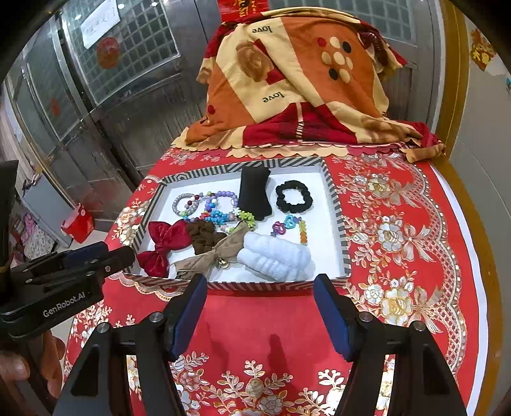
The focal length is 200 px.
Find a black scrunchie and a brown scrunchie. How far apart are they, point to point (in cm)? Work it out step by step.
Black scrunchie: pixel (284, 207), depth ~ 30.5 cm
Brown scrunchie: pixel (204, 239), depth ~ 28.3 cm
Difference across the image ~ 12.9 cm
Depth difference = 30.5 - 28.3 = 2.2 cm
Distance = sqrt(difference across the image**2 + depth difference**2) = sqrt(12.9**2 + 2.2**2) = 13.1 cm
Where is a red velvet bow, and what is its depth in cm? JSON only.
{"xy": [169, 237], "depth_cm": 29.8}
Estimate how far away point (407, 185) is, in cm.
29.6
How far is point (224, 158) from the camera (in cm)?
44.4
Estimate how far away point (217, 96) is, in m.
0.456
